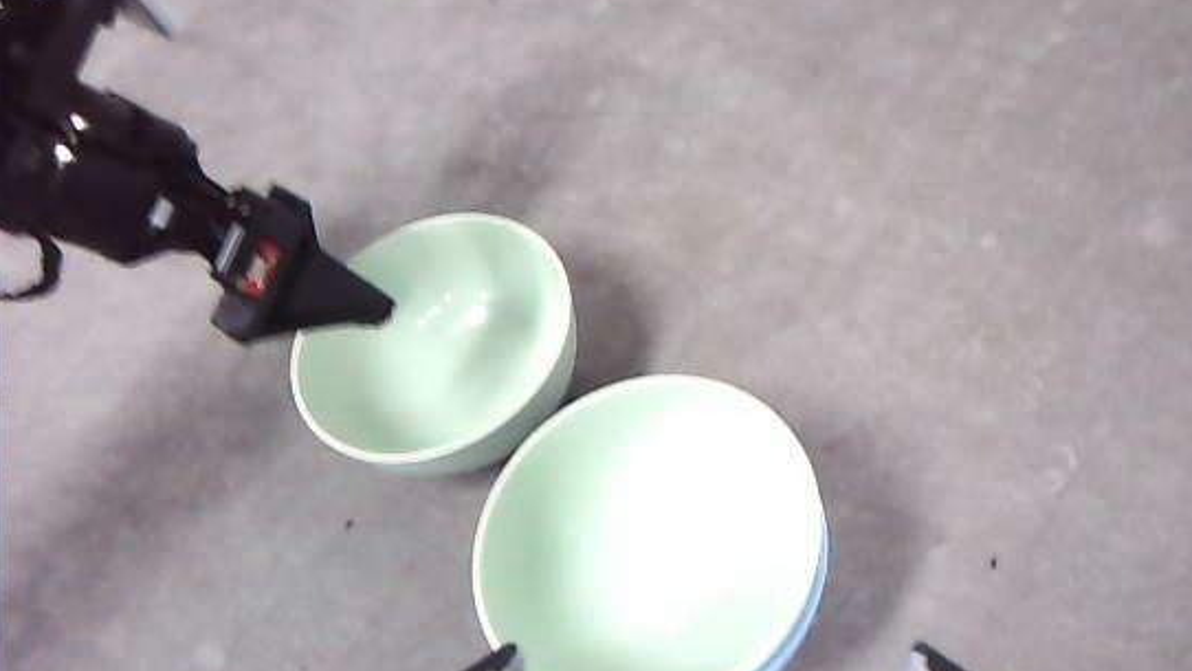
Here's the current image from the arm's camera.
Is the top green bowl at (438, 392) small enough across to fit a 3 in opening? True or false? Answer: false
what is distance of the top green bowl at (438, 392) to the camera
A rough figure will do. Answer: 50 cm
